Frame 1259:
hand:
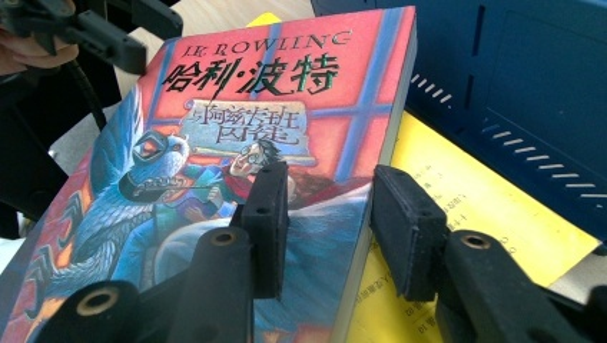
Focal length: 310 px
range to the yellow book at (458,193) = 4.5 inches.
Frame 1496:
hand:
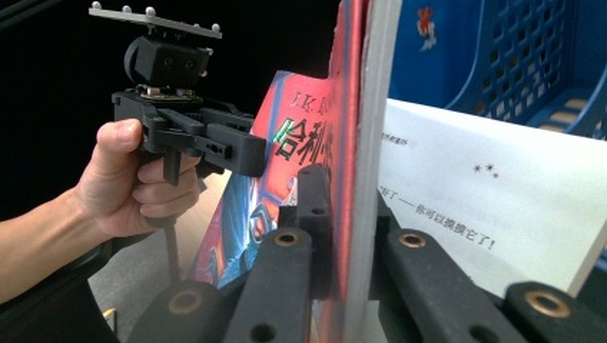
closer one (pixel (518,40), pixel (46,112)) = Pixel (518,40).
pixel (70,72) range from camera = 38.6 inches.
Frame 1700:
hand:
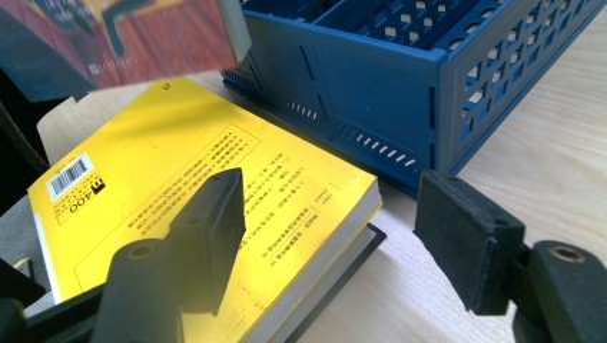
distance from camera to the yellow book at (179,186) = 7.3 inches.
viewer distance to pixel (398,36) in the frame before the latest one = 10.3 inches.
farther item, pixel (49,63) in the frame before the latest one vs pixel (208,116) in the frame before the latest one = Pixel (49,63) in the frame before the latest one.
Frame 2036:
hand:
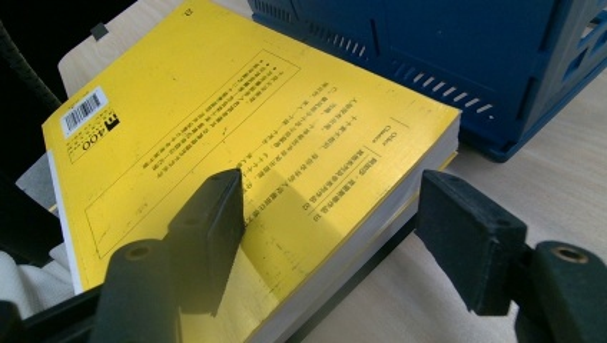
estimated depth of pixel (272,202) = 3.9 inches.
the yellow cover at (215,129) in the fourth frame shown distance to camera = 5.7 inches.
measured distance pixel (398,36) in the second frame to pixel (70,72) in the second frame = 43.6 inches.
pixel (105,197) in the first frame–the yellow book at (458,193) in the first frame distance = 6.2 inches.
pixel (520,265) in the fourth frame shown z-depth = 2.5 inches.
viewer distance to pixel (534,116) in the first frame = 5.1 inches.
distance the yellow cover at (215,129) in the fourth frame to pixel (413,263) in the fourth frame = 4.3 inches.
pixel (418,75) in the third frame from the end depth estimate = 11.2 inches.
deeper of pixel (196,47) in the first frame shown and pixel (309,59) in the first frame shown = Pixel (196,47) in the first frame shown.
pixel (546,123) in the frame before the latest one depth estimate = 7.5 inches.
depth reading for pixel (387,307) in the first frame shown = 4.0 inches.
